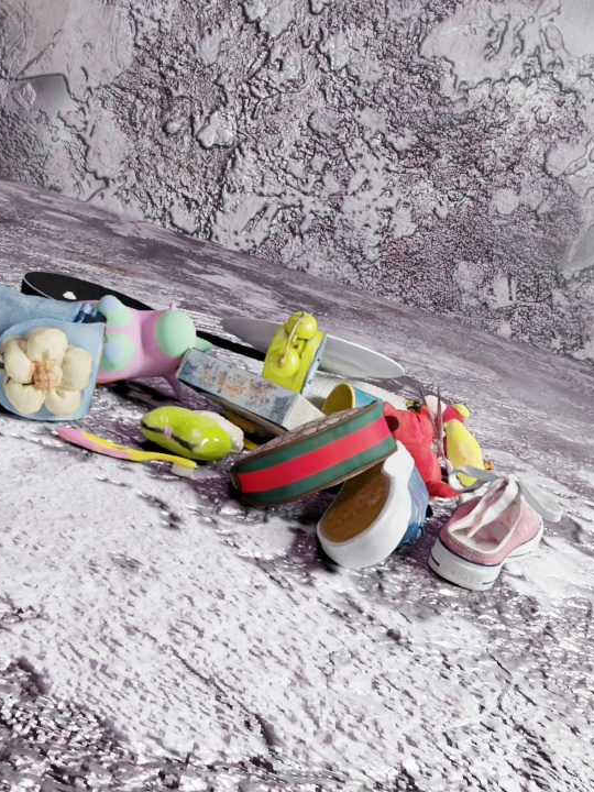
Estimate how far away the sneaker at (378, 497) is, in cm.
91.9
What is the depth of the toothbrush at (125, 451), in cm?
93.9
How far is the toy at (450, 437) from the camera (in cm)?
124.6
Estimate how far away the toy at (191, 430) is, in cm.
101.9
